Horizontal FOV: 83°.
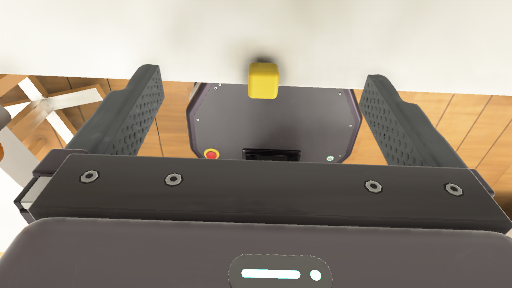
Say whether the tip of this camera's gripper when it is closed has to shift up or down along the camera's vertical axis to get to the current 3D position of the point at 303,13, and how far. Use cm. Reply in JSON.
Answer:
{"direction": "up", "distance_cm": 3.9}

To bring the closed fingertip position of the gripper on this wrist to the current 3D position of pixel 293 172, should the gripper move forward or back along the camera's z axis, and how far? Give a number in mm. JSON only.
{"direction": "back", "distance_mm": 84}

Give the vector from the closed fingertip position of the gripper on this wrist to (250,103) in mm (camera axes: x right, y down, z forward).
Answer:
(-19, -78, 628)

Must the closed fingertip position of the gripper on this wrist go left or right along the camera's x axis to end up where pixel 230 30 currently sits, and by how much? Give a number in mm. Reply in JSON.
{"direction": "left", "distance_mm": 19}

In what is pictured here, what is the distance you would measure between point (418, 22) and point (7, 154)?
2.604 feet

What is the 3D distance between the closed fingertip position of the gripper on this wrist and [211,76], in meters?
0.041

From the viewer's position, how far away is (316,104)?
0.790 m

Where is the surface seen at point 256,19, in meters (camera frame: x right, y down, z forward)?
(0.000, -0.069, 0.161)

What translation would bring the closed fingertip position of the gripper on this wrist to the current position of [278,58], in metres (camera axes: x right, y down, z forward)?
(0.010, -0.020, 0.015)

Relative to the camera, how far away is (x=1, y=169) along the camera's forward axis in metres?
0.615

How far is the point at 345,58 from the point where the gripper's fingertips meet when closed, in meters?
0.056

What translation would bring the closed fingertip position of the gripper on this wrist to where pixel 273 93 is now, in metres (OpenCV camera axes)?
(0.006, 0.002, 0.012)

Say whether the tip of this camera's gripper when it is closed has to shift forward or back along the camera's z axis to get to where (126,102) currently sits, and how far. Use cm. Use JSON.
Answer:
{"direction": "back", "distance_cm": 3.9}

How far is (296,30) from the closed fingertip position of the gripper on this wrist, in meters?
0.038

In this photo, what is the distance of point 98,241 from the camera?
0.189 ft

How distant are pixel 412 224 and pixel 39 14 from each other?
0.202 metres

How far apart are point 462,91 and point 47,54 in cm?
26.2

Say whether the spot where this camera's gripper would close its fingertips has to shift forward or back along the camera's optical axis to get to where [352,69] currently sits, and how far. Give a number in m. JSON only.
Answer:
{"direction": "forward", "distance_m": 0.019}

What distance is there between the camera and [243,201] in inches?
2.68

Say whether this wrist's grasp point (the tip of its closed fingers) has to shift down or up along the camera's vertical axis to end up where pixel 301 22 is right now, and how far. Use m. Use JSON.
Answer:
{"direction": "up", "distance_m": 0.036}
